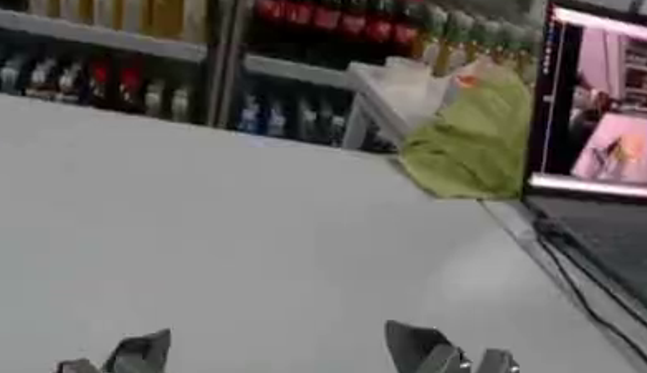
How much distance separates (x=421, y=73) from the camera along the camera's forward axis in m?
1.209

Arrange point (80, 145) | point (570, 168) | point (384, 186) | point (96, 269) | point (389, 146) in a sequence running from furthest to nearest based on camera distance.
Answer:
1. point (389, 146)
2. point (570, 168)
3. point (384, 186)
4. point (80, 145)
5. point (96, 269)

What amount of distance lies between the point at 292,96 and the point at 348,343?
1.304m

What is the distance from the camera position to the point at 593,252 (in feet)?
1.975

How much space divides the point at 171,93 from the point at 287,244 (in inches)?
44.01

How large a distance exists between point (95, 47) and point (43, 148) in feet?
3.526

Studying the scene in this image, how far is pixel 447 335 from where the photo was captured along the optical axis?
41.6 cm

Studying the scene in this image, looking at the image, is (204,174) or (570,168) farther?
(570,168)

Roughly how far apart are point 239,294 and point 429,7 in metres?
1.255

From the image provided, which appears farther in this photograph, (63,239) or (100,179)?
(100,179)

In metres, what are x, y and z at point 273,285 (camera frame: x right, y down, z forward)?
(-0.039, 0.076, 0.414)

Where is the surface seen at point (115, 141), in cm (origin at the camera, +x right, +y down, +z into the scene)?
(-22.6, -4.8, 57.6)

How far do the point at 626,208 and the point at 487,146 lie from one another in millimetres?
194

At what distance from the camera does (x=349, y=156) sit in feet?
2.340

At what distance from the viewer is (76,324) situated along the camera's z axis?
1.054 feet

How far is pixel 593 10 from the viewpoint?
726 millimetres

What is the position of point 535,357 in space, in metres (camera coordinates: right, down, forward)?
(0.158, 0.129, 0.422)

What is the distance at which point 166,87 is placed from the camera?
4.929ft

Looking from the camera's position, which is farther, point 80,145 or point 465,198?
point 465,198

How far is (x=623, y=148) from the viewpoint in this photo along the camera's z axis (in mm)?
764

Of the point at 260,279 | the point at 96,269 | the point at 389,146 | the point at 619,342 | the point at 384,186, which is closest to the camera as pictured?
the point at 96,269

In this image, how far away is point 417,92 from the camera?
117.4 cm

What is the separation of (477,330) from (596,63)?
0.459 metres
